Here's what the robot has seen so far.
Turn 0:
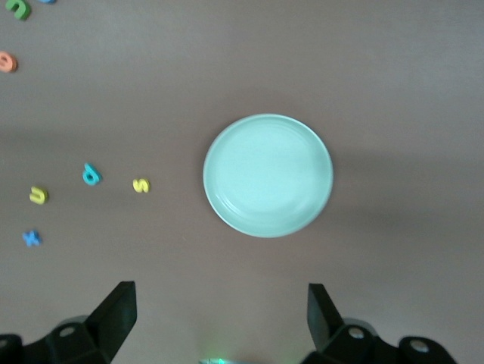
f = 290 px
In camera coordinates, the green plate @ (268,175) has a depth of 0.471 metres.
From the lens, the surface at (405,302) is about 0.541 metres away.
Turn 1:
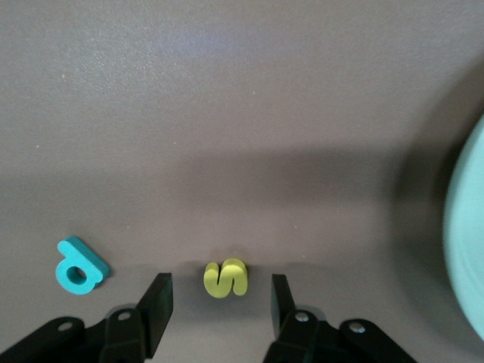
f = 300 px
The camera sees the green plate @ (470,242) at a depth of 0.152 metres.
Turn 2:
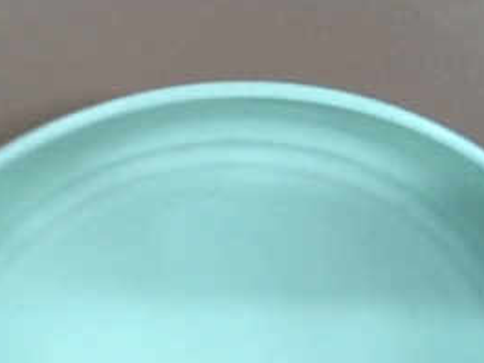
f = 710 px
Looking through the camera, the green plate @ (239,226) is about 0.171 metres away.
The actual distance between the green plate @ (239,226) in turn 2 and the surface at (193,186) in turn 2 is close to 0.015 metres.
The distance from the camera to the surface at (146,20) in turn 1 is 0.149 metres.
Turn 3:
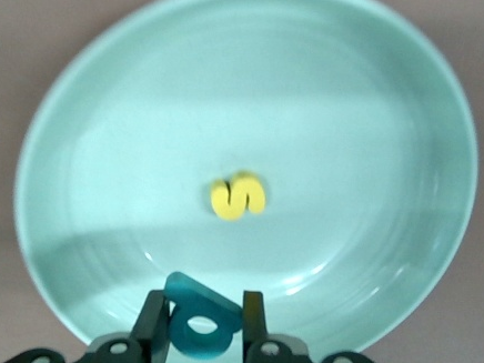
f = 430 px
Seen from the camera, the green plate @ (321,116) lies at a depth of 0.188 metres.
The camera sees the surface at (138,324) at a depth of 0.135 metres.
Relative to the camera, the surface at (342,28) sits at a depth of 0.165 metres.
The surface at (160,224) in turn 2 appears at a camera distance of 0.168 metres.
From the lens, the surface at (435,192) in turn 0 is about 0.475 metres away.
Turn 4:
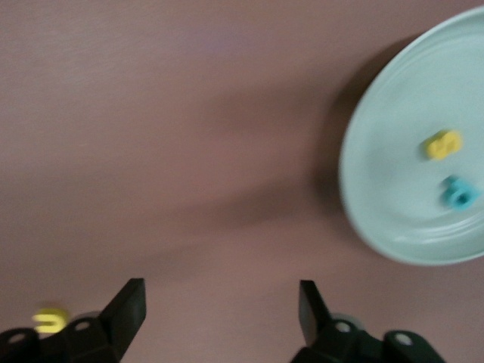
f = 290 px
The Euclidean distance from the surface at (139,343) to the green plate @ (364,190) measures 0.269 metres.
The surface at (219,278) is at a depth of 0.276 metres.
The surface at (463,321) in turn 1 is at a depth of 0.173 metres.
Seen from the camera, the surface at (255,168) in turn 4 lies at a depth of 0.239 metres.
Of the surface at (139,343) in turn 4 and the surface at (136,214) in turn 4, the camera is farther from the surface at (139,343) in turn 4.
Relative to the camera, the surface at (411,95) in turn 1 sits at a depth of 0.150 metres.
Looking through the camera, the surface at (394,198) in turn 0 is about 0.480 metres away.
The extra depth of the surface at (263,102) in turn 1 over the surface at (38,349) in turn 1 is 0.058 metres.
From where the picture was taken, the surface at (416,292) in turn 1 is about 0.171 metres away.
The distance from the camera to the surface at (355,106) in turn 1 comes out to 0.153 metres.
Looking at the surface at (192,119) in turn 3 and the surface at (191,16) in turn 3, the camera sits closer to the surface at (191,16) in turn 3.
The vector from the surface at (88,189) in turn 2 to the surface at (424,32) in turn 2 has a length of 0.088 metres.
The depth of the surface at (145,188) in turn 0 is 0.490 metres.
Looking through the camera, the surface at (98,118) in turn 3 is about 0.168 metres away.
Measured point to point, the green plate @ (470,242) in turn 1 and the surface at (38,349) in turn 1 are 0.193 metres apart.
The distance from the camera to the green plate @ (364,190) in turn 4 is 0.240 metres.
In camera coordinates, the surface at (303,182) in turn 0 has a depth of 0.472 metres.
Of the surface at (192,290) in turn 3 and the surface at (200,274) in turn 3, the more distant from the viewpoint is the surface at (200,274) in turn 3.
